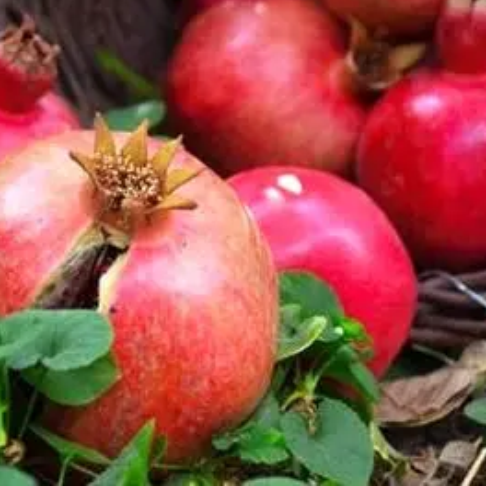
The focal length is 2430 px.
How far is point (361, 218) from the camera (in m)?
0.73
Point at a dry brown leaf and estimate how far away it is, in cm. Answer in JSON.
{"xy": [442, 387], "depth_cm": 75.1}
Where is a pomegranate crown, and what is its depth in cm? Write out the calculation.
Position in the image: (135, 175)
Endpoints: (74, 151), (192, 208)
Apparent span = √((192 - 74)² + (208 - 151)²) = 131 px
True span ≈ 3.4 cm
Depth = focal length × true span / apparent span = 2430 × 3.4 / 131 = 63.1 cm
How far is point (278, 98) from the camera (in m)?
0.82
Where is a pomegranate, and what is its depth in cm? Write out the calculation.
Position in the image: (131, 277)
Endpoints: (10, 159), (253, 409)
Apparent span = √((253 - 10)² + (409 - 159)²) = 349 px
True span ≈ 9.1 cm
Depth = focal length × true span / apparent span = 2430 × 9.1 / 349 = 63.4 cm
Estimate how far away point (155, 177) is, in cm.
63.2
